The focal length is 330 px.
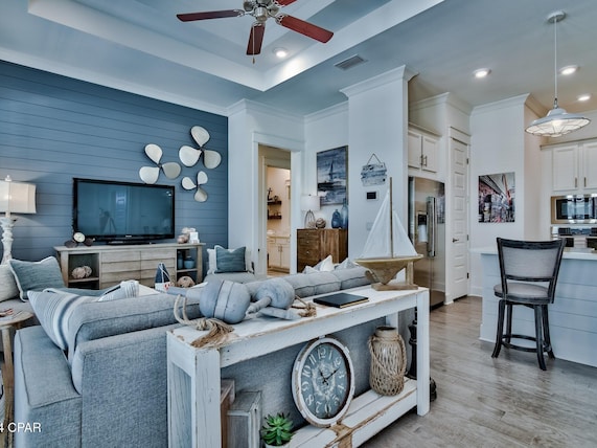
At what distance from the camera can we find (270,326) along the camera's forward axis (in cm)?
127

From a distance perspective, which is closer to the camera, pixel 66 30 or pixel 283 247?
pixel 66 30

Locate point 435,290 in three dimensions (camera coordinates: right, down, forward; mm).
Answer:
(1854, 897, 4452)

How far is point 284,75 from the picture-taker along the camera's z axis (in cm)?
433

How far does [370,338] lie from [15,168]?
430cm

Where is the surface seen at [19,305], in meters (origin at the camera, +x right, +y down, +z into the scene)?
(-2.39, 0.69, 2.84)

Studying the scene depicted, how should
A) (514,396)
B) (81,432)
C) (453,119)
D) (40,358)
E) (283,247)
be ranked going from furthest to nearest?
(283,247) → (453,119) → (514,396) → (40,358) → (81,432)

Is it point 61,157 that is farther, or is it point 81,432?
point 61,157

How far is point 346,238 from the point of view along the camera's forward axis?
16.3 ft

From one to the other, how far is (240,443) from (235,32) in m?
3.92

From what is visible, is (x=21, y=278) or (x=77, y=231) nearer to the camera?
(x=21, y=278)

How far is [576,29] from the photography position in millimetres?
3275

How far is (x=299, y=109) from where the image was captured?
5.48 meters

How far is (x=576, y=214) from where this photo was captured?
5.19 metres

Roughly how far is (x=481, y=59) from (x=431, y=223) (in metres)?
2.04

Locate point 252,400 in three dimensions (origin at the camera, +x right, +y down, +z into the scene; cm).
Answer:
(-18, 70, 131)

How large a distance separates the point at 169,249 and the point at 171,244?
91 millimetres

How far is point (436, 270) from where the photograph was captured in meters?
4.50

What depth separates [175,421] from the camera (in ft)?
3.98

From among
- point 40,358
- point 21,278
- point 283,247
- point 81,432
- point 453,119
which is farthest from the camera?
point 283,247

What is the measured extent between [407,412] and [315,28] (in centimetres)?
285

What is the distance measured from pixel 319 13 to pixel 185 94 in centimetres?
251

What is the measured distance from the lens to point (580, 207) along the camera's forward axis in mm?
5153
